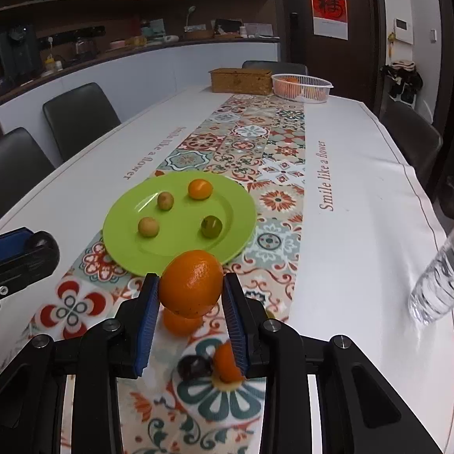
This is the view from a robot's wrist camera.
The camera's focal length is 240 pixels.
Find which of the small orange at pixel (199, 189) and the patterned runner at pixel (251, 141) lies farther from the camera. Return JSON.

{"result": "patterned runner"}

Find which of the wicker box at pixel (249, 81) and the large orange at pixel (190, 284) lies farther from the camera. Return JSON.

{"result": "wicker box"}

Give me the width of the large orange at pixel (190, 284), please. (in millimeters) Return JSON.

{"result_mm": 29}

